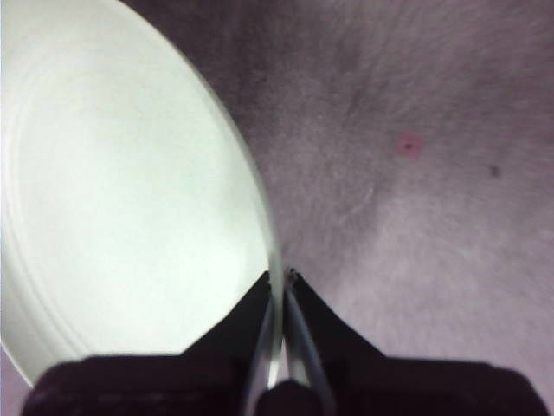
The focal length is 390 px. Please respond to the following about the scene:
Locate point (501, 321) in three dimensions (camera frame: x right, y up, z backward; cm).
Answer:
(10.6, -5.6, -19.0)

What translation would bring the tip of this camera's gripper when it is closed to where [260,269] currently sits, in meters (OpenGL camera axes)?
(-0.009, 0.002, -0.014)

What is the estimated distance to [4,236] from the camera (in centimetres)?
20.8

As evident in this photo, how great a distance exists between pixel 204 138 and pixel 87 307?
0.12 m

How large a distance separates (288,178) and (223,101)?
0.05 meters

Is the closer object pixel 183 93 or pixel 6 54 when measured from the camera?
pixel 183 93

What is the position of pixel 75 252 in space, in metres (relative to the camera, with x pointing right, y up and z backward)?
(-0.106, -0.023, -0.199)

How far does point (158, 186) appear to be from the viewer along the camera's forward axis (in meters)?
0.17

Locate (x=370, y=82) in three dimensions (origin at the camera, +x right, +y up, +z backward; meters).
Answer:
(0.039, 0.056, -0.176)

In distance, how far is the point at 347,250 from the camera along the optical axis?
198 millimetres

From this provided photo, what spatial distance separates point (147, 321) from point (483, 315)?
0.16 metres

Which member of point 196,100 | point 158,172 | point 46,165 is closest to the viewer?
point 196,100

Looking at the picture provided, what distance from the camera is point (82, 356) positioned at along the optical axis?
20.2cm

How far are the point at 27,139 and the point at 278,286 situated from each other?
15.1 cm

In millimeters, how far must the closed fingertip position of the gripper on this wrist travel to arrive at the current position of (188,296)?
59

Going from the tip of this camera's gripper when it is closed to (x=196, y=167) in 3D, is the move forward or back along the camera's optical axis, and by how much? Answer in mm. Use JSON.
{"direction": "forward", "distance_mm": 19}

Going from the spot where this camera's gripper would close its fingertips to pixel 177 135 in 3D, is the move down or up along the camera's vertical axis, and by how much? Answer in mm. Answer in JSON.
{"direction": "up", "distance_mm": 54}

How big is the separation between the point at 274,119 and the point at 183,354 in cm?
13.3

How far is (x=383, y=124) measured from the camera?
0.589 feet

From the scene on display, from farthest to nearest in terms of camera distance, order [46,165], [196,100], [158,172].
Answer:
[46,165] > [158,172] > [196,100]

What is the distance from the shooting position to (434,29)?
6.52 inches

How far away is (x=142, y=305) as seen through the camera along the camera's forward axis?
0.19 metres

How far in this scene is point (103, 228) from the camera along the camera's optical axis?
0.19 m

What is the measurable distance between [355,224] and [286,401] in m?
0.14

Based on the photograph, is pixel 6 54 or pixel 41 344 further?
pixel 41 344

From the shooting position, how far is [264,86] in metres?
0.19
